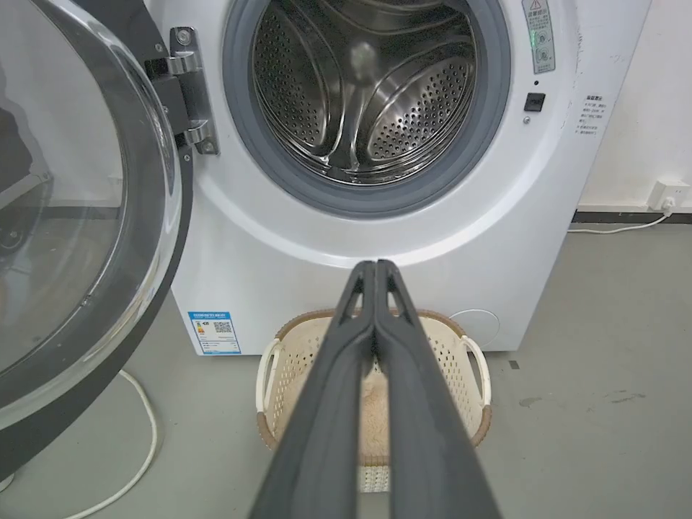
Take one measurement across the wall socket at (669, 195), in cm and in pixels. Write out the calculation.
True size ≈ 10.9 cm
Opposite edges: (650, 195), (686, 195)
Apparent size = 686 - 650 = 36 px
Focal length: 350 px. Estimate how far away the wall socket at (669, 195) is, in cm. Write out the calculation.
Depth = focal length × true size / apparent size = 350 × 10.9 / 36 = 106.0 cm
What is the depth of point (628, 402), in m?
0.63
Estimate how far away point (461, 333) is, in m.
0.55
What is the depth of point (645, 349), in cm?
72.6
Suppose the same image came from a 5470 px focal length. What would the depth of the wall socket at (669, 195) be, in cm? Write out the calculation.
Depth = focal length × true size / apparent size = 5470 × 10.9 / 36 = 1656.2 cm
